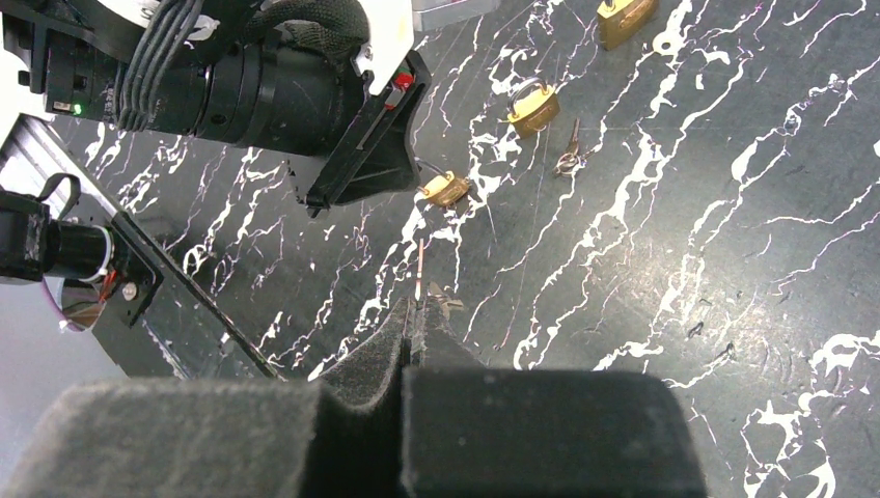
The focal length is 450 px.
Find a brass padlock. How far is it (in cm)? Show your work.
Position in the image: (532, 109)
Edge pixels: (514, 125), (552, 86)
Apparent size = √((552 − 514)² + (125 − 86)²) = 54 px
Real size ≈ 3.8 cm
Depth = focal length × real size / apparent size = 450 × 3.8 / 54 = 31.7 cm
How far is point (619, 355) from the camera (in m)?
0.30
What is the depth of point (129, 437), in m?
0.03
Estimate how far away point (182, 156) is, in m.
0.50
